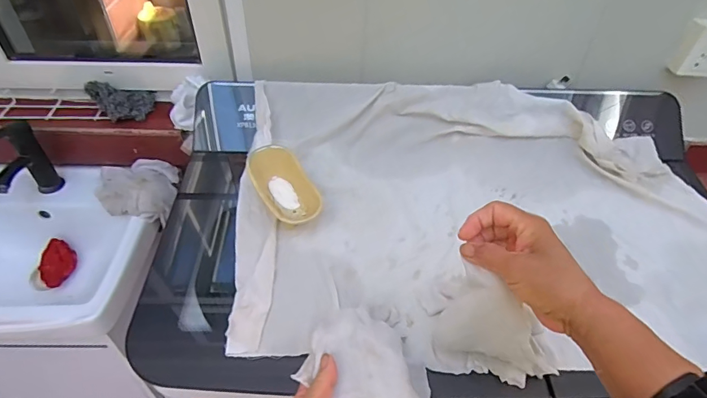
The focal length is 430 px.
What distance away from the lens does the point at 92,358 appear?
1.178m

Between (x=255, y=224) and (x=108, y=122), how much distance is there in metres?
0.476

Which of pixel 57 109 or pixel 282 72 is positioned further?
pixel 57 109

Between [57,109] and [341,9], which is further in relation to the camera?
[57,109]

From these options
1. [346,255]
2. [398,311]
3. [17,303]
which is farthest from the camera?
[17,303]

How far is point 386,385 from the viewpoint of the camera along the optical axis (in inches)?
15.69

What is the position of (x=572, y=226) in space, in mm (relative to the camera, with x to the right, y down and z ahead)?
(337, 42, 668)

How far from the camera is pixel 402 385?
406mm

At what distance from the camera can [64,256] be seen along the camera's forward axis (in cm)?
88.0

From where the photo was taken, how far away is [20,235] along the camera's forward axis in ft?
2.958

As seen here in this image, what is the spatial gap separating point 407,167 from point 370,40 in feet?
0.828

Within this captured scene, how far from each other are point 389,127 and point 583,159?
33.2 cm

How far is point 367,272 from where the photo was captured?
592 mm

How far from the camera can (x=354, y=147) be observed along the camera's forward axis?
2.416ft

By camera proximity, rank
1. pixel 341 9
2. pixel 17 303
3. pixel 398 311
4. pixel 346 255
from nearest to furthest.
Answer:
pixel 398 311, pixel 346 255, pixel 341 9, pixel 17 303

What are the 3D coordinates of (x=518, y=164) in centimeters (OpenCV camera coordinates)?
(28.0, -5.8, 73.4)

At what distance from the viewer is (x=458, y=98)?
77.0 cm

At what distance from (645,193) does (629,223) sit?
0.263ft

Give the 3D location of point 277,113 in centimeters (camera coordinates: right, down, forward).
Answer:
(-13.4, -15.0, 76.2)

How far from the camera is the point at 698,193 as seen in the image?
713mm

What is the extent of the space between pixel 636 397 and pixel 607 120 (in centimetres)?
59.7

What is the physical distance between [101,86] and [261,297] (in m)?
0.596

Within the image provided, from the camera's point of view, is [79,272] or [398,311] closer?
[398,311]
